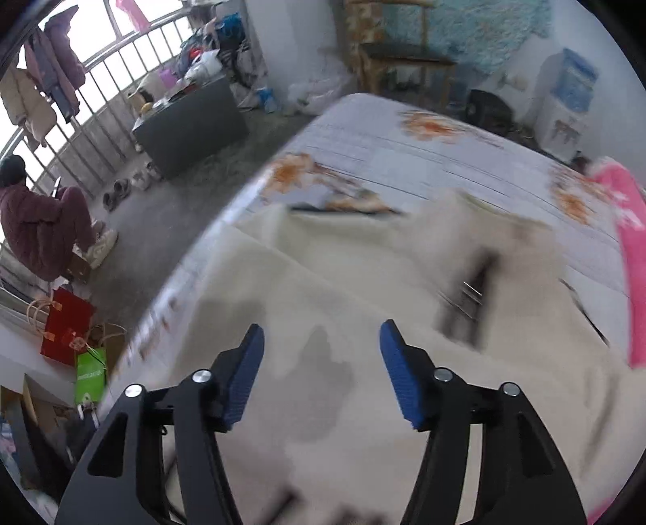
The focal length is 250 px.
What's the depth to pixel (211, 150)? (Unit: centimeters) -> 118.6 cm.
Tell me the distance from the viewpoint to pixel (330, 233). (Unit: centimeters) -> 24.2 cm.
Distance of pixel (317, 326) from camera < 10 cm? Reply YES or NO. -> NO.
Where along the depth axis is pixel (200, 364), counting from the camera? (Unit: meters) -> 0.188 m.
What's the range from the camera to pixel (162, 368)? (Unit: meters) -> 0.186 m.
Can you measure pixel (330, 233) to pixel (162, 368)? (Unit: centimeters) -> 21.1 cm.
